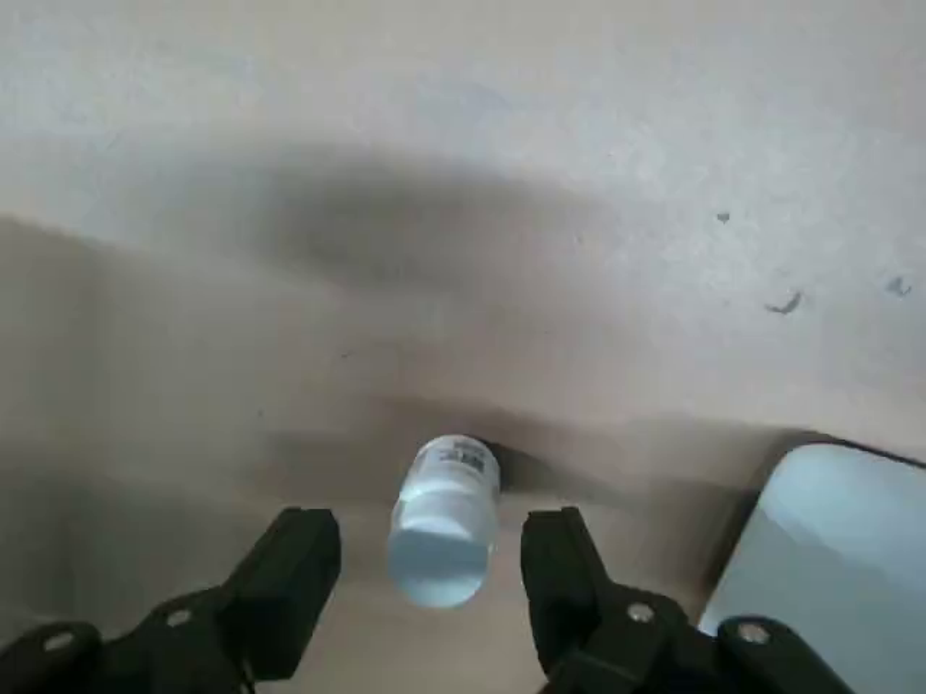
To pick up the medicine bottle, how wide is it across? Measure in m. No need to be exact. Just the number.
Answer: 0.03
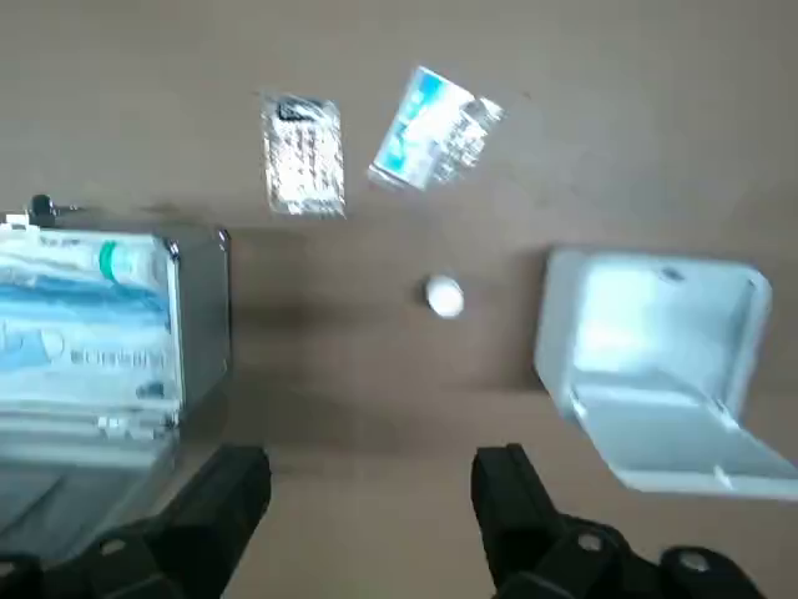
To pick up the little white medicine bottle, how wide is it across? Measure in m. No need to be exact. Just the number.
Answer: 0.04
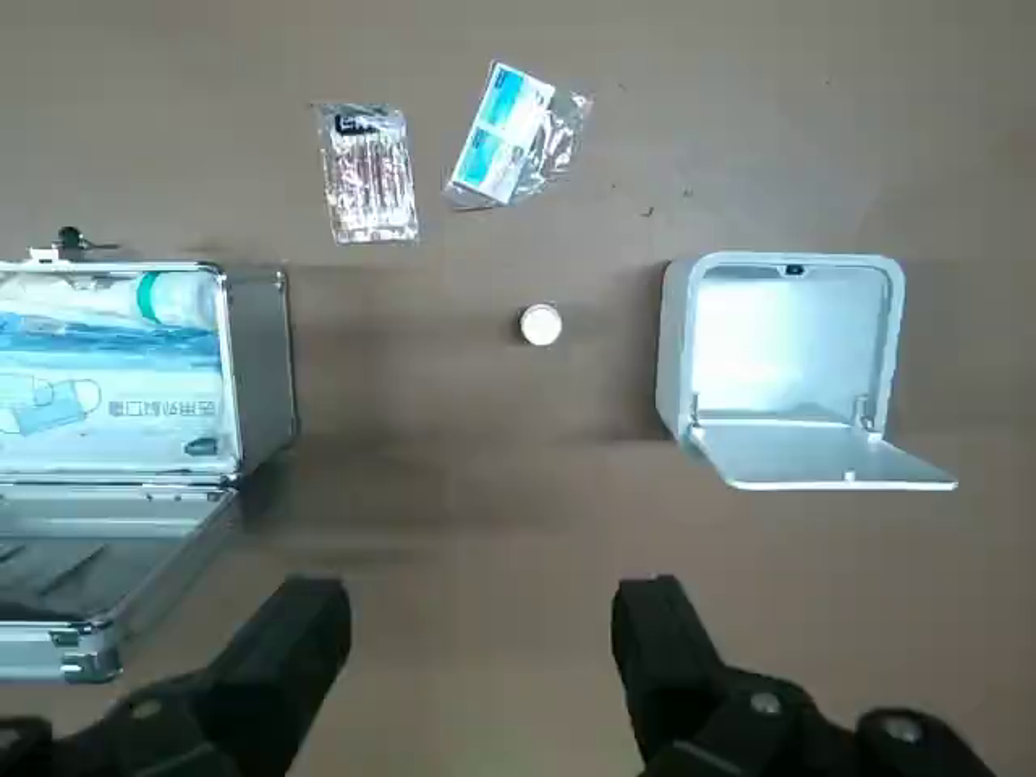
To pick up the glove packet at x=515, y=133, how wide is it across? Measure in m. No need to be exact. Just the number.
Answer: 0.08
